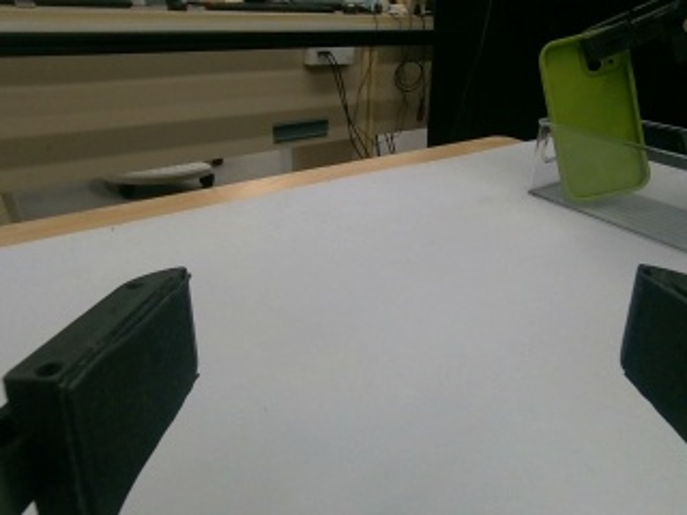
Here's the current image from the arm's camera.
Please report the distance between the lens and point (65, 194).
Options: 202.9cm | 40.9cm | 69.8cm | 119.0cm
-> 202.9cm
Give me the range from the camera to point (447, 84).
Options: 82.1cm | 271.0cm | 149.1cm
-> 149.1cm
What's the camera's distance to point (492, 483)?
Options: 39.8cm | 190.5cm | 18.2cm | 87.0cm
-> 18.2cm
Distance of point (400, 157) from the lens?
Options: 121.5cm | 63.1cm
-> 63.1cm
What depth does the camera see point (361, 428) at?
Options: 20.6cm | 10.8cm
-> 20.6cm
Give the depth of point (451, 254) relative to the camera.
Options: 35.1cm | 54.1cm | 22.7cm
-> 35.1cm
